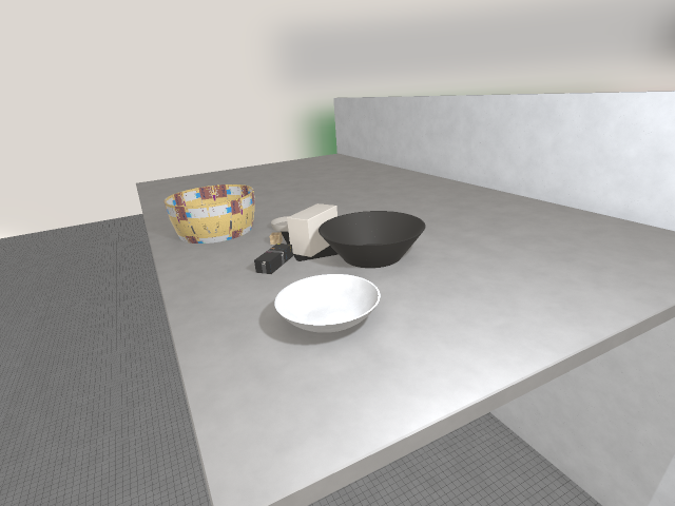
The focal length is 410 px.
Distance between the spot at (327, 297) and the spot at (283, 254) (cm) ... 21.3 centimeters
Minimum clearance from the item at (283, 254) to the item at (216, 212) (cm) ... 18.4 centimeters
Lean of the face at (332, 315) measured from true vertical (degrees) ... 90 degrees
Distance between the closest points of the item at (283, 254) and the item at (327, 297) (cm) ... 14.1 centimeters
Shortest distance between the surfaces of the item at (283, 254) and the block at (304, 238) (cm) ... 1.0 centimeters
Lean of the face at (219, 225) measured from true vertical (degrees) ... 11 degrees
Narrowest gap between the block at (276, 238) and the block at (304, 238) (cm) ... 6.4 centimeters
